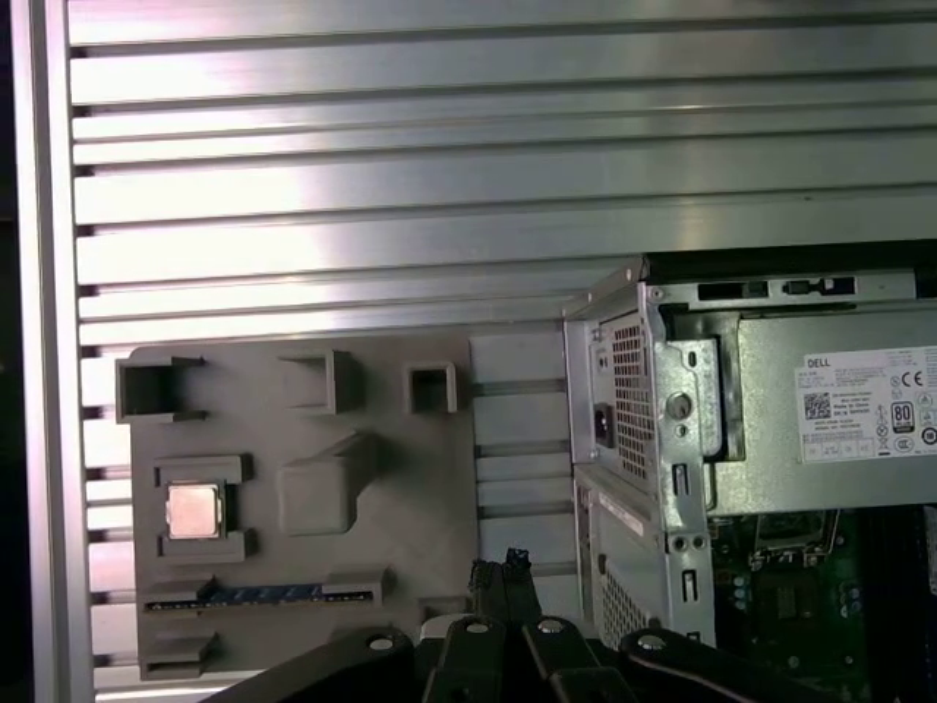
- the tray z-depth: 0.372 m
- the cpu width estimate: 0.035 m
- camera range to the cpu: 0.355 m
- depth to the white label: 0.224 m
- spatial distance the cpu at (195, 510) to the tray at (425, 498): 0.142 m
